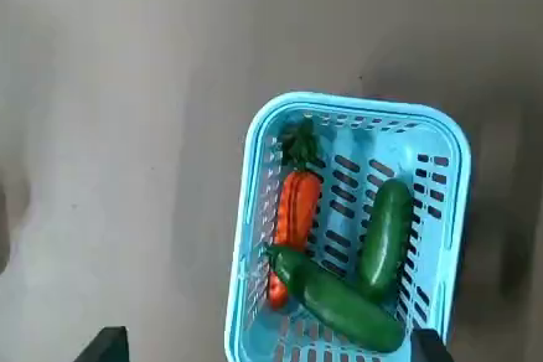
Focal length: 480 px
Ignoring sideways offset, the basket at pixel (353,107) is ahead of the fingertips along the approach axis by 28 centimetres.
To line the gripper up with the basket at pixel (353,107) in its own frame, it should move 6 centimetres to the right and 7 centimetres up.
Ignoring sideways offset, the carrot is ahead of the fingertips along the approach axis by 38 centimetres.
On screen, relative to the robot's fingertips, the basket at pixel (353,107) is higher.
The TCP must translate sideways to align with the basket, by 6 centimetres to the right.
